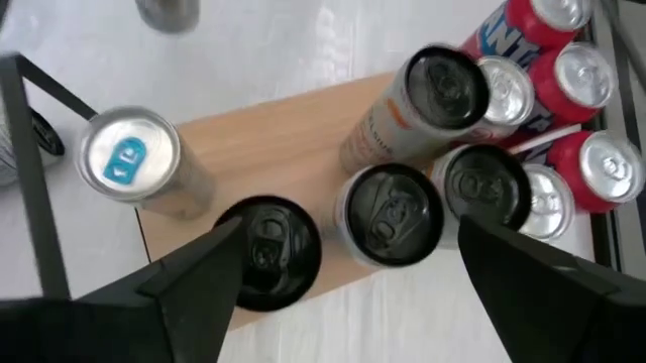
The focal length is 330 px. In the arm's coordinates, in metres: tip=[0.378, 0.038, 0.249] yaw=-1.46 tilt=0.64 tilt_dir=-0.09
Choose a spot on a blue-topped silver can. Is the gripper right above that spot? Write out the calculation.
Blue-topped silver can: at (131, 156)
Spot straight below the gripper: (325, 247)
Error right in the picture ≈ -0.104 m
Error up in the picture ≈ 0.048 m
Picture right, in the arm's axes = (cos(yaw), sin(yaw)) = (cos(-1.46), sin(-1.46)) = (0.111, -0.994)
Picture up, in the arm's axes = (-sin(yaw), cos(yaw)) = (0.994, 0.111)
Move = error right * picture right + error up * picture up = -0.104 * (0.111, -0.994) + 0.048 * (0.994, 0.111) = (0.036, 0.109) m
New position = tip + move = (0.378, 0.038) + (0.036, 0.109) = (0.414, 0.147) m
Distance to move = sqrt(0.036^2 + 0.109^2) = 0.115 m
Lined up (within 0.02 m)? 0.115 >= 0.02, so no
